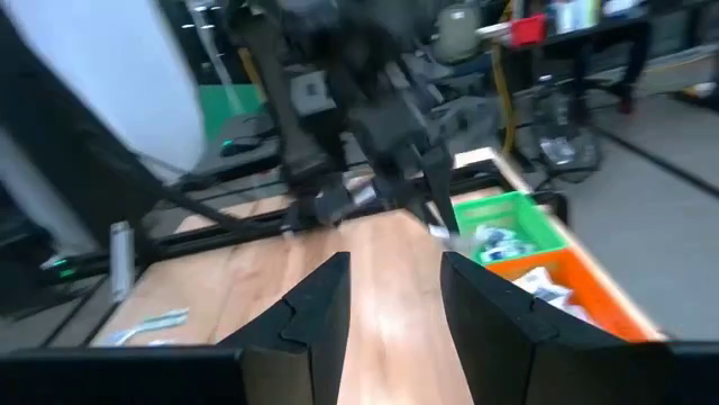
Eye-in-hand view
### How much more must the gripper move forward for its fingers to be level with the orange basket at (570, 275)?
About 274 millimetres.

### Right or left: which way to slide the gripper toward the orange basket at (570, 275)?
It's right for the orange basket at (570, 275).

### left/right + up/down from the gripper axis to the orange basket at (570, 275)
It's 229 millimetres to the right and 174 millimetres down.

